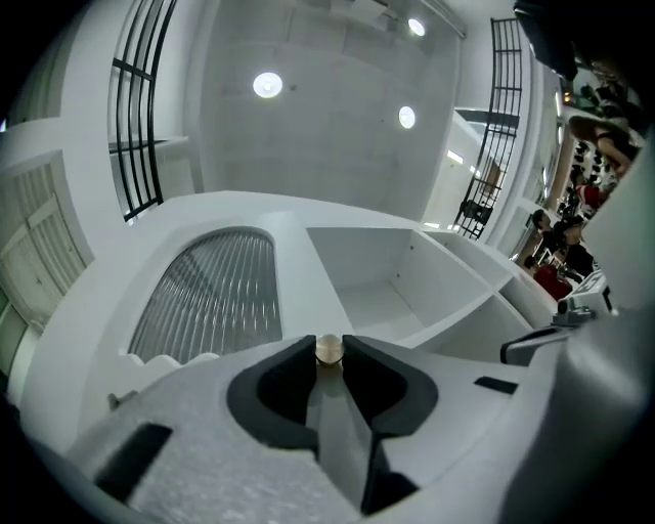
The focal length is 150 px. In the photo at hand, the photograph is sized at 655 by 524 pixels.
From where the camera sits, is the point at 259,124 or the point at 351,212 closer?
the point at 351,212

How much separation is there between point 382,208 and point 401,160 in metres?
1.62

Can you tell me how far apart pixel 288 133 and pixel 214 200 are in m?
3.18

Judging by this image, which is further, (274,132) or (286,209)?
(274,132)

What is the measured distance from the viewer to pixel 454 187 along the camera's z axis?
461.9cm

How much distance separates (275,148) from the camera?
10.999 ft

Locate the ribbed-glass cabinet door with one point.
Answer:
(211, 297)

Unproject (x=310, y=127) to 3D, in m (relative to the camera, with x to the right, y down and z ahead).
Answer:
(-0.464, -3.415, 3.214)

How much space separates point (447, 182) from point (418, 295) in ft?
20.80

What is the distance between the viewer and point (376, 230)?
1.448ft

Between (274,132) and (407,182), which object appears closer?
(274,132)

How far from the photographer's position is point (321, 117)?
3.09 meters

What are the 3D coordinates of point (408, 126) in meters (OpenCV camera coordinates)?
(2.163, -3.638, 3.106)

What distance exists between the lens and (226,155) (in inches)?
118.49

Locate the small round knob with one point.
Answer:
(330, 349)

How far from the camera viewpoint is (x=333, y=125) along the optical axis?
3255mm

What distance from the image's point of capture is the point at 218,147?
2633 millimetres

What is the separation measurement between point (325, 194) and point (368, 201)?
1399 millimetres

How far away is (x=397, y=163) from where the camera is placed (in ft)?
12.76
